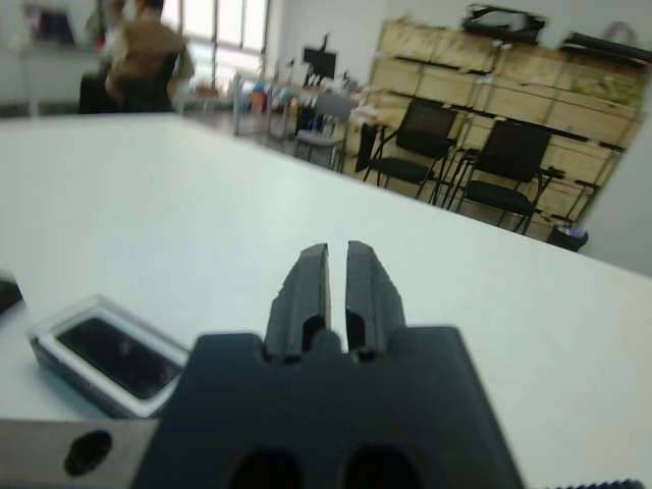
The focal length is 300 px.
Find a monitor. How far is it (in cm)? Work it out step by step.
Location: (322, 60)
Edge pixels: (304, 60), (335, 66)
Size in the image = √((335 − 304)² + (66 − 60)²) = 32 px
Physical size ≈ 38.5 cm
Distance = focal length × physical size ÷ size in the image = 300 × 38.5 ÷ 32 = 360.9 cm
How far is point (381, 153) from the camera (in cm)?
254.8
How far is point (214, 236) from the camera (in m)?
0.366
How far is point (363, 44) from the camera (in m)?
3.600
